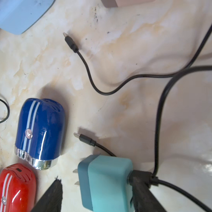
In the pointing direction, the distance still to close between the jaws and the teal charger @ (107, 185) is 0.7 centimeters.
